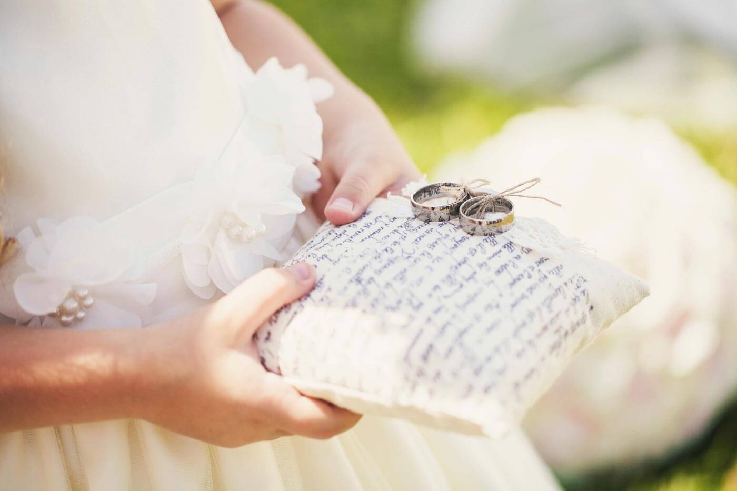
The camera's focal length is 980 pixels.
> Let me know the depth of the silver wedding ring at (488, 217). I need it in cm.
approximately 38.5 cm
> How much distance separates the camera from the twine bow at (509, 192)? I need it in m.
approximately 0.392 m
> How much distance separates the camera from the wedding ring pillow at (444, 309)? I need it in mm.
approximately 342 mm
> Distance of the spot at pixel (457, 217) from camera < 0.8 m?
yep
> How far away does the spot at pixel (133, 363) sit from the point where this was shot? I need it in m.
approximately 0.339 m
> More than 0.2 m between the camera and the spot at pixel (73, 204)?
yep
